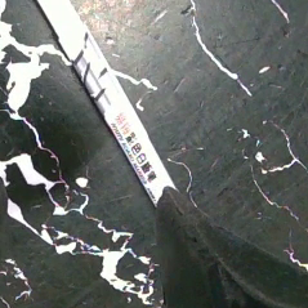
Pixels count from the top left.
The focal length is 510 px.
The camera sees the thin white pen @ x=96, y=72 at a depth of 0.163 metres.
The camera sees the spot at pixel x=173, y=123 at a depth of 0.189 metres.
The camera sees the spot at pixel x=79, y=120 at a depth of 0.175 metres.
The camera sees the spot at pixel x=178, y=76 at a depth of 0.182 metres.
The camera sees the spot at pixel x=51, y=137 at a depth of 0.173 metres.
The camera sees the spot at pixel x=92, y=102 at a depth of 0.174 metres.
